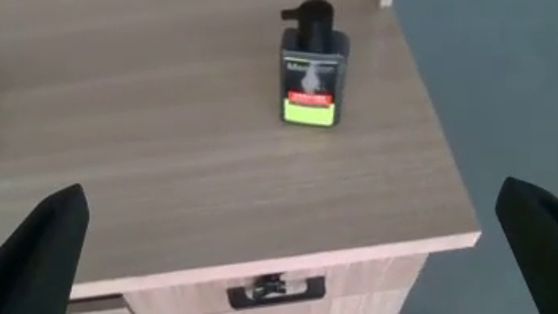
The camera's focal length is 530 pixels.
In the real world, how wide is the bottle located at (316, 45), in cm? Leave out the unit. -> 6.1
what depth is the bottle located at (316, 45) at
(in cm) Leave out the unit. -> 47.1
